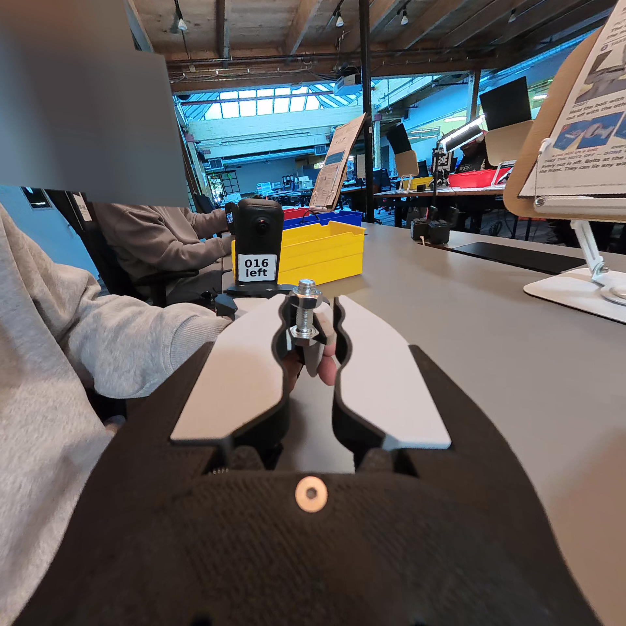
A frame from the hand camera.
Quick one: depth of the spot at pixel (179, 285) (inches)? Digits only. 43.5
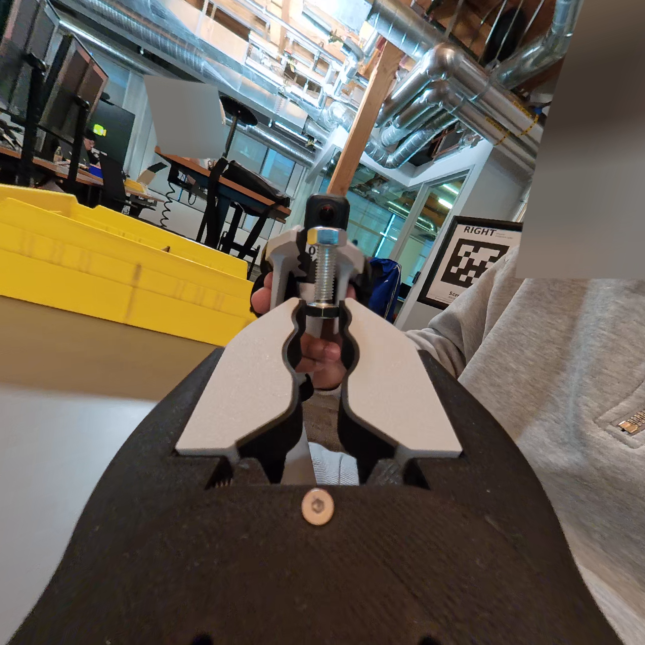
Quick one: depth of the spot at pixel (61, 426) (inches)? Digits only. 7.1
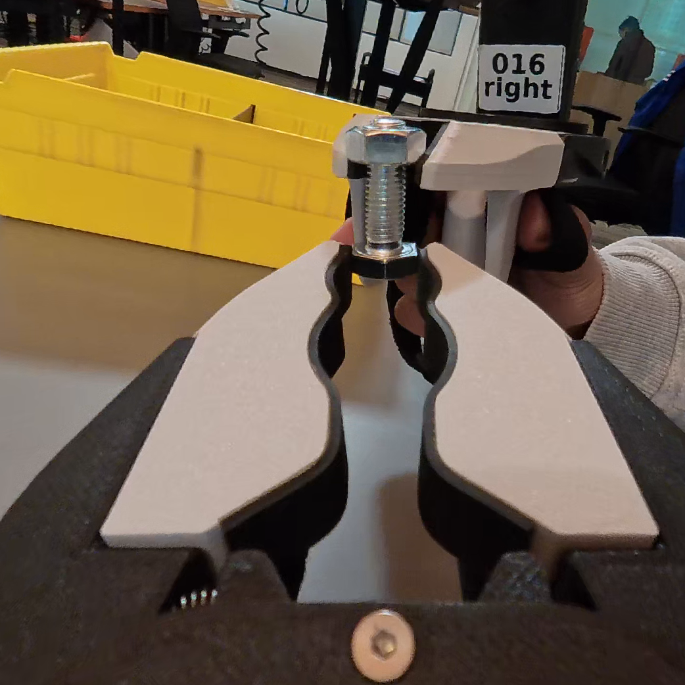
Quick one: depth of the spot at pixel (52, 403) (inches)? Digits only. 9.8
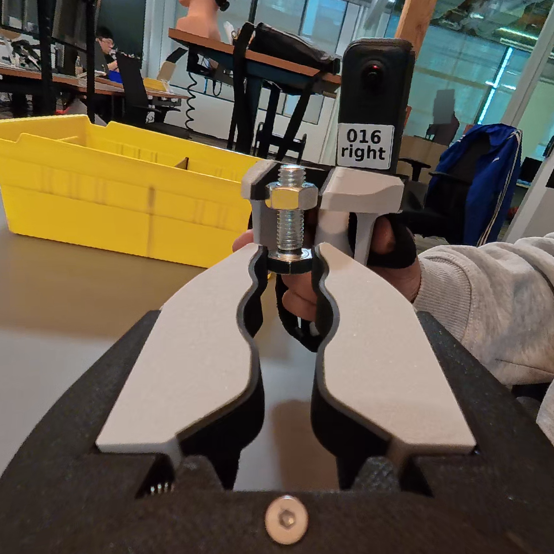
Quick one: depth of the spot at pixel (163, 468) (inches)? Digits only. 2.5
